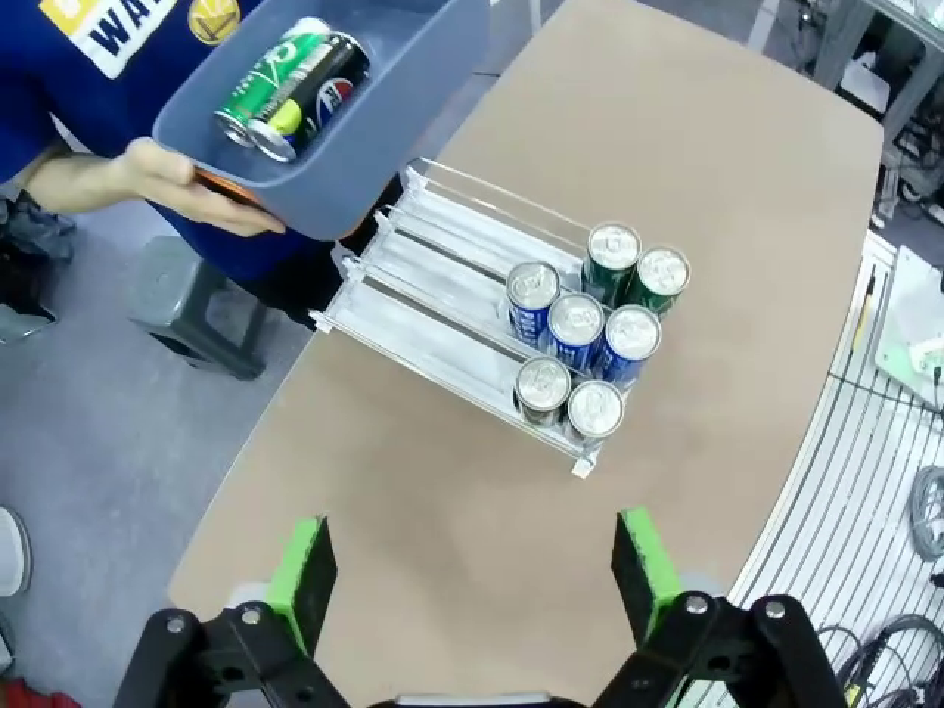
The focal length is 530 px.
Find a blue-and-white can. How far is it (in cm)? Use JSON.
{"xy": [634, 331], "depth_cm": 46.8}
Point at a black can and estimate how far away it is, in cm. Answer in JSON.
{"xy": [339, 65], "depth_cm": 38.6}
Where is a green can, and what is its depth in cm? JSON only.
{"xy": [664, 272], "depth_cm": 48.1}
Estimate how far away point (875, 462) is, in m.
0.65
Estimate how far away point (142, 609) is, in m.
1.43
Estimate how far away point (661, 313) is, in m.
0.52
